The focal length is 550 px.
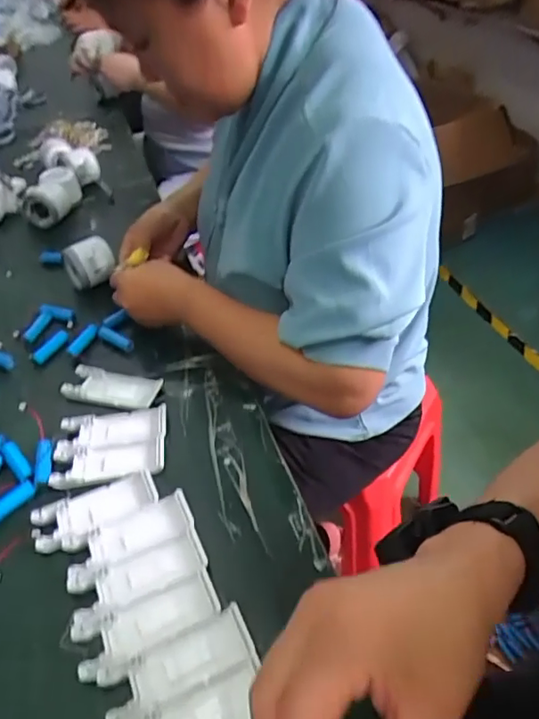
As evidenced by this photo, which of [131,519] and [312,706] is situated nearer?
[312,706]

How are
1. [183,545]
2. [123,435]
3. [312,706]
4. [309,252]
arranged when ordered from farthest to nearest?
[123,435], [309,252], [183,545], [312,706]

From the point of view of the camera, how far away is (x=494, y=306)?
6.541 ft

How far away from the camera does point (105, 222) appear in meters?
0.940

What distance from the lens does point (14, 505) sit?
1.604ft

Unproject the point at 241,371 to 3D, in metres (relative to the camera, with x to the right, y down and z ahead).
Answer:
(-0.029, 0.012, 0.585)

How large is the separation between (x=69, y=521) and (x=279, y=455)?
0.641 feet

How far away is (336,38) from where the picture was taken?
50.3 centimetres

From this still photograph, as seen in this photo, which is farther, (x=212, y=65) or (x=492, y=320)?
(x=492, y=320)

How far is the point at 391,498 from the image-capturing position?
2.890 feet

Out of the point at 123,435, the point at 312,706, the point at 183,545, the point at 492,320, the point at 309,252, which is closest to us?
the point at 312,706

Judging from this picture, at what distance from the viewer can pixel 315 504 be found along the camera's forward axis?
2.460 ft

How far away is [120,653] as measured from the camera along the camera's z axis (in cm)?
39.0

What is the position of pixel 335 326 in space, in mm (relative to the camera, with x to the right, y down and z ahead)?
(59, -29, 488)

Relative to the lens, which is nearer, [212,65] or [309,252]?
[309,252]

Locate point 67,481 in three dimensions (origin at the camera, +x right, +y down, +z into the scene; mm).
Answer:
(-188, 113, 508)

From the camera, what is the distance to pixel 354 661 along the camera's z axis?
0.226 metres

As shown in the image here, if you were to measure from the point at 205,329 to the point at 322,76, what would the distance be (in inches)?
10.72

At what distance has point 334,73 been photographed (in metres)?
0.485

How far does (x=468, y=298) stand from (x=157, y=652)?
6.135 feet

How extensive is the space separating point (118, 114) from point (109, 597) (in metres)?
1.390

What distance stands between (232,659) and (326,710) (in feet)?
0.602

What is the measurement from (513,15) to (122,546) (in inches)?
83.19
